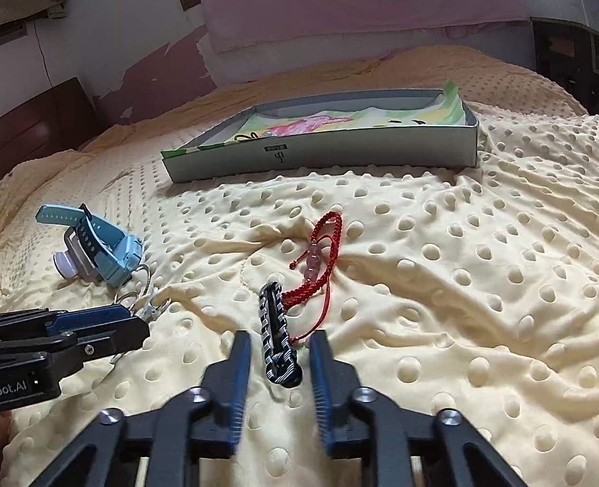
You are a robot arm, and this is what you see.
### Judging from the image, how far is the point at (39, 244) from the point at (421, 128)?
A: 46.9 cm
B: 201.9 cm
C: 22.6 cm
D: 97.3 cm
A

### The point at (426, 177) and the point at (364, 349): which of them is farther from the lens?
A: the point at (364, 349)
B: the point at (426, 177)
B

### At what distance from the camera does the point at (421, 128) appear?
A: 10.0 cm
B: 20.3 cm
B

